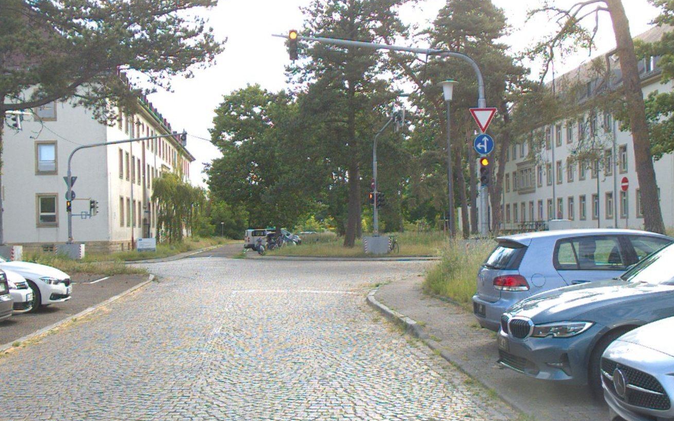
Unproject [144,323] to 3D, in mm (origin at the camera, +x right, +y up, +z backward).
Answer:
(-3494, -1957, -14940)

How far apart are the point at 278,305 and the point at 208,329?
4136 mm

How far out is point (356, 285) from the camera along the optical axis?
79.9 feet

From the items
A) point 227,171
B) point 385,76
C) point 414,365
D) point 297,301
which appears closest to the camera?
point 414,365

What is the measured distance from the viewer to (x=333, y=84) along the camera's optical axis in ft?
178

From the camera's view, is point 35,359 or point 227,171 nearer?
point 35,359

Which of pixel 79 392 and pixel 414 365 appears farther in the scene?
pixel 414 365

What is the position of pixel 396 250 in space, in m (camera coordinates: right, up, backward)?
(3.67, -2.33, -51.28)

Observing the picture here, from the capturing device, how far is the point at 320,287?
23.1 m

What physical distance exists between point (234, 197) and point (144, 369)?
5617cm

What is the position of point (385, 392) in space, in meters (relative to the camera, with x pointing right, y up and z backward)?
(0.47, -1.68, -8.02)

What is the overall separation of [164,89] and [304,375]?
71.2ft

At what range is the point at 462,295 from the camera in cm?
1624

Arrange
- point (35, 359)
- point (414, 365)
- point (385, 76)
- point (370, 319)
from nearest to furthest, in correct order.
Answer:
1. point (414, 365)
2. point (35, 359)
3. point (370, 319)
4. point (385, 76)

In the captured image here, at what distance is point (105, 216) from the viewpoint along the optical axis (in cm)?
5710

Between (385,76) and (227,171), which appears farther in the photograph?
(227,171)

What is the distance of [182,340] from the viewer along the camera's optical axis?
12.0 m

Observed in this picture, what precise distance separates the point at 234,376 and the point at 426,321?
4.93m

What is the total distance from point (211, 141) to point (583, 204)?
3499cm

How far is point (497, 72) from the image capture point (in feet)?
154

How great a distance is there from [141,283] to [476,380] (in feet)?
63.5

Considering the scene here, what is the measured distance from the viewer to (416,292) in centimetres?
1973

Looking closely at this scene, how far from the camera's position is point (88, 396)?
797cm
